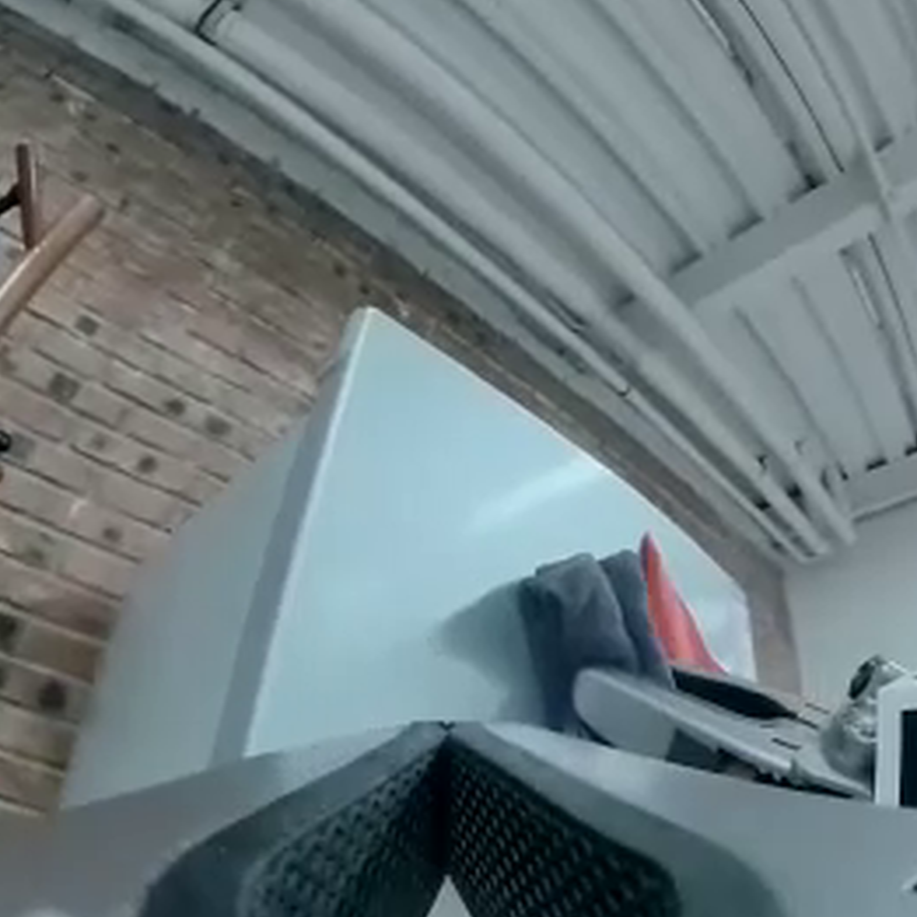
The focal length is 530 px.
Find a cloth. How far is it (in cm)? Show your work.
Pixel: (582, 610)
Edge pixels: (534, 655), (650, 626)
Size in the image = sqrt((650 - 534)**2 + (655 - 626)**2) = 120 px
True size ~ 5.4 cm
Depth = focal length * true size / size in the image = 530 * 5.4 / 120 = 23.9 cm
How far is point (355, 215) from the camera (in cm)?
130.3
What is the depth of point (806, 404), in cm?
214.2
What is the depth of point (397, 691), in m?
0.198
